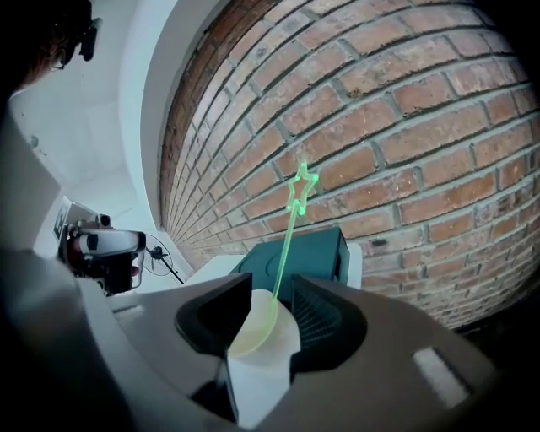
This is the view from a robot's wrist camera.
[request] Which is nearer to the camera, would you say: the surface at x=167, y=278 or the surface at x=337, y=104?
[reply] The surface at x=337, y=104.
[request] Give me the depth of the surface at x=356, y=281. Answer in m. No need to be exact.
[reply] 0.18 m.
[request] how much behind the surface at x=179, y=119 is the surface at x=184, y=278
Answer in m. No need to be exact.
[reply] 1.64 m.
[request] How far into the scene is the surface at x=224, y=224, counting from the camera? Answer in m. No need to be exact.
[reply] 0.51 m.
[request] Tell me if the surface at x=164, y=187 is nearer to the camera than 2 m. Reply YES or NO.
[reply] YES.
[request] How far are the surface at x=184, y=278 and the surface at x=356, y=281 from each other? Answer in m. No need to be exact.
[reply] 2.80 m.
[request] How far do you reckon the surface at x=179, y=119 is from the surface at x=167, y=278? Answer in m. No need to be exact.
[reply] 2.73 m.
